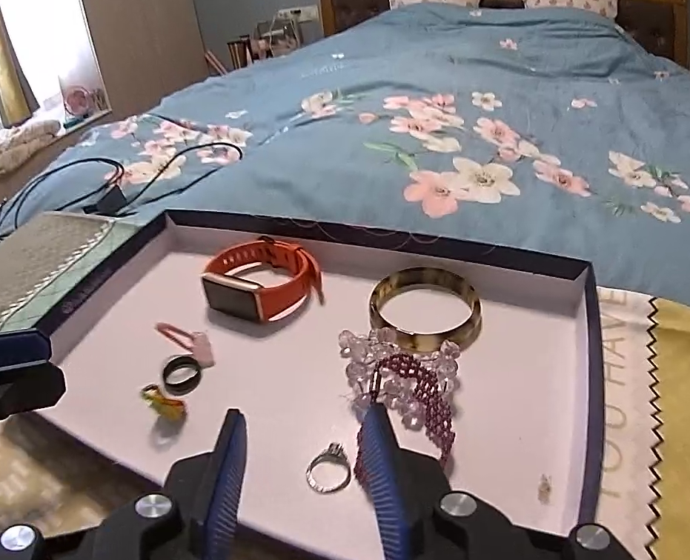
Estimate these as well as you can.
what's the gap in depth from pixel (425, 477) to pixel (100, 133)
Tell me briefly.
0.888 m, approximately.
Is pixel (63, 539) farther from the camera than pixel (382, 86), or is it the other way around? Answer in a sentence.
My answer is pixel (382, 86).
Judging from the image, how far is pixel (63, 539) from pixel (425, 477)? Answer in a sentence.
It's about 0.074 m.
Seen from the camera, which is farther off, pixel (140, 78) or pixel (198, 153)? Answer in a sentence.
Pixel (140, 78), it's more distant.
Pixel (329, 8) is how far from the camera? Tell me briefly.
Depth: 2.052 m.
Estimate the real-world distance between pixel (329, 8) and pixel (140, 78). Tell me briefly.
1.121 m
